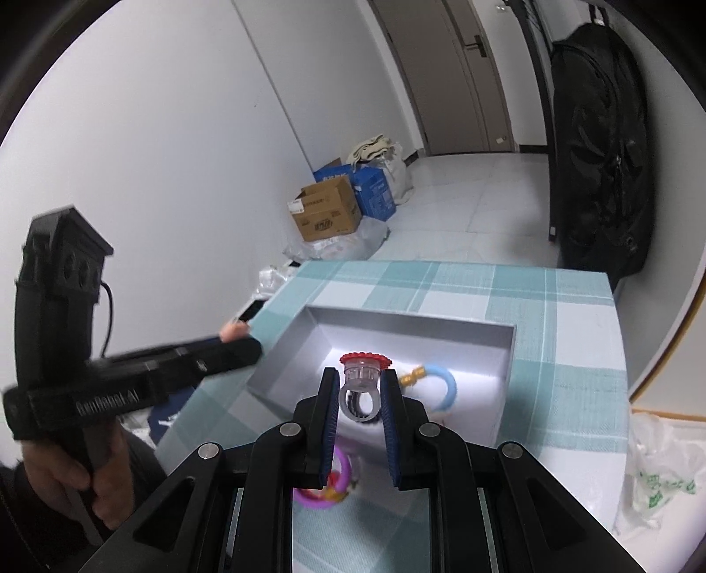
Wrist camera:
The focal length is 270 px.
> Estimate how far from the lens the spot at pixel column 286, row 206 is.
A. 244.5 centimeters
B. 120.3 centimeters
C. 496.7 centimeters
B
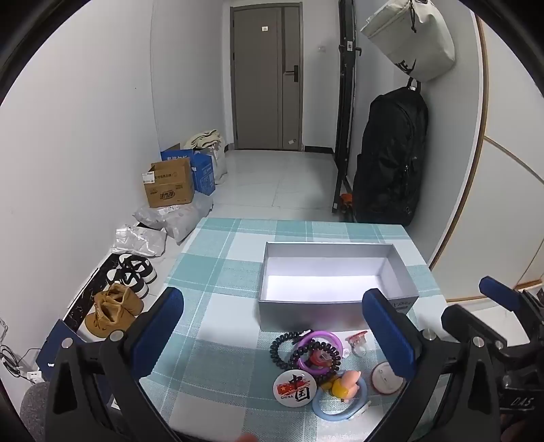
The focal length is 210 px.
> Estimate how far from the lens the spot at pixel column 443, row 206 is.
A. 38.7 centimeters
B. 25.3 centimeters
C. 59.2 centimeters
A
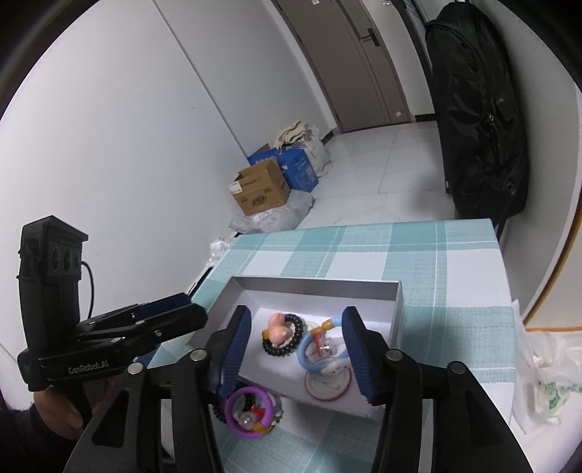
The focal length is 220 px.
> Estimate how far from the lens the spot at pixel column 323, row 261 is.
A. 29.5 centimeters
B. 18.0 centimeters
A
